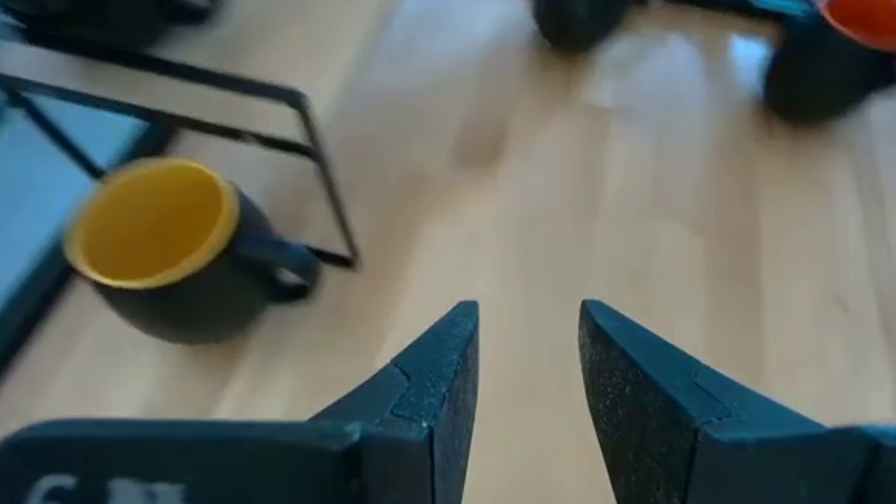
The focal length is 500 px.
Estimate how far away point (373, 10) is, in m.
0.321
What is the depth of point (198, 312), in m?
0.292
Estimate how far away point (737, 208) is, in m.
0.442
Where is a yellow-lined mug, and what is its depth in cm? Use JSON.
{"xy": [176, 248], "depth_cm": 33.3}
